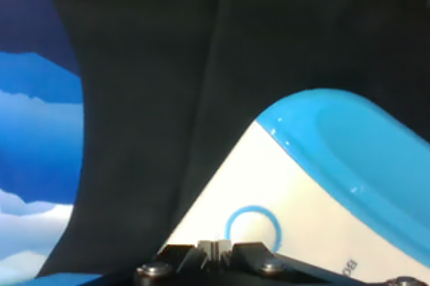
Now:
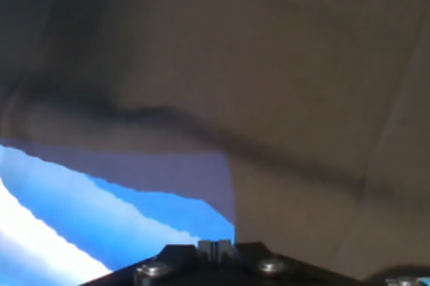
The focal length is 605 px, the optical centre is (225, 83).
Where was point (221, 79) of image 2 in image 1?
out of view
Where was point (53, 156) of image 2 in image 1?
out of view
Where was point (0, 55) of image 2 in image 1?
out of view
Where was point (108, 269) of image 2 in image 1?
out of view
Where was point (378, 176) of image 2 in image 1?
out of view
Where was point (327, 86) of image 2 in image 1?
out of view
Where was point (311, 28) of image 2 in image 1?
out of view
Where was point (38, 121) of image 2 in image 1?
out of view
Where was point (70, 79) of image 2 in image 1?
out of view
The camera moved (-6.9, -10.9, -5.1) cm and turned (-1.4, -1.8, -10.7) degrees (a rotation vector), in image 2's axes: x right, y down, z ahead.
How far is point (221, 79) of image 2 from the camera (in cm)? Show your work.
Match in image 1: out of view, so can't triangulate
Depth ≈ 36.5 cm
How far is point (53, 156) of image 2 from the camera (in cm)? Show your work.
Match in image 1: out of view, so can't triangulate
Depth ≈ 36.1 cm
